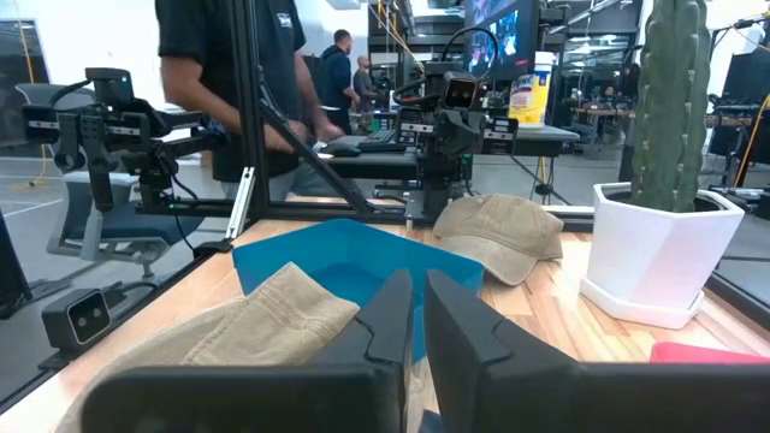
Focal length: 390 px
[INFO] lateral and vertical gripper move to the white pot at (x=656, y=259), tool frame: 28.6 centimetres right, 13.0 centimetres down
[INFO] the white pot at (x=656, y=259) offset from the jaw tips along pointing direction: 28.1 centimetres
